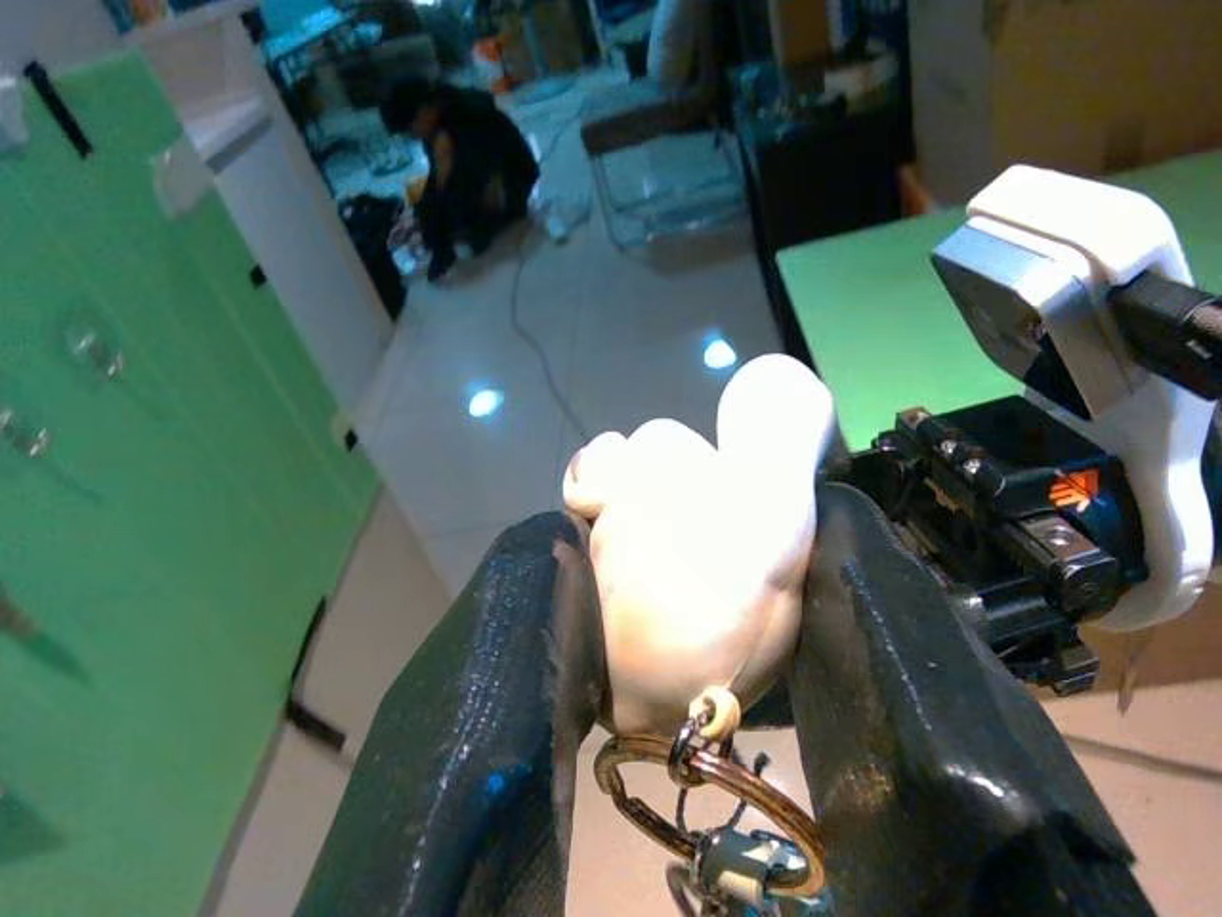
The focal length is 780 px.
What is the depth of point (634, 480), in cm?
9.8
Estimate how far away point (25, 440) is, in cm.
45.8
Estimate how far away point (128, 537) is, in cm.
51.7
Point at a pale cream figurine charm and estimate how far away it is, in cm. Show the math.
Position in the image: (701, 535)
Opposite edges: (591, 543), (811, 547)
Apparent size = sqrt((811 - 591)^2 + (547 - 543)^2) = 220 px
Actual size ≈ 2.5 cm
Distance = focal length * actual size / apparent size = 780 * 2.5 / 220 = 8.9 cm
